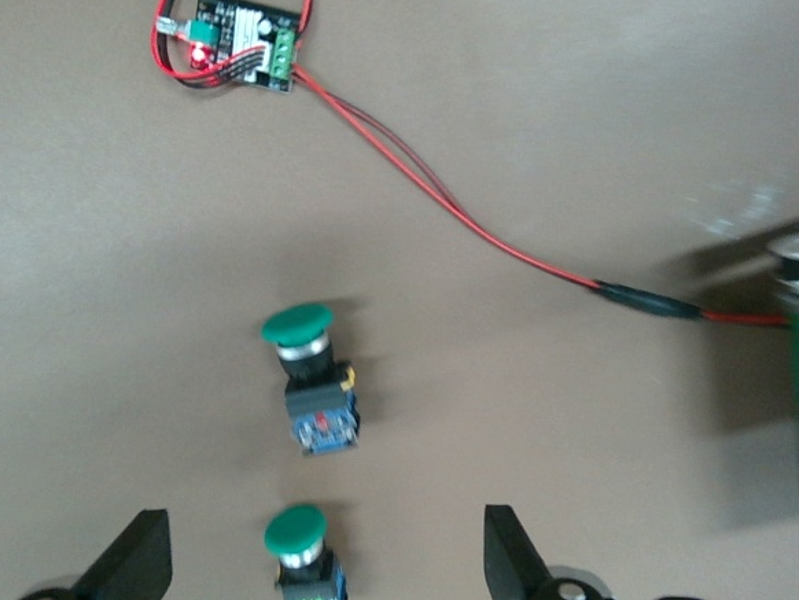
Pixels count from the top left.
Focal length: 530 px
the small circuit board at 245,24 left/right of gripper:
Left
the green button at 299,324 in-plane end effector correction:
Left 0.023m, then up 0.049m
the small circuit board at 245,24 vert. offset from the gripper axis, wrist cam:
Up 0.190m
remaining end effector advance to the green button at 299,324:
0.114m
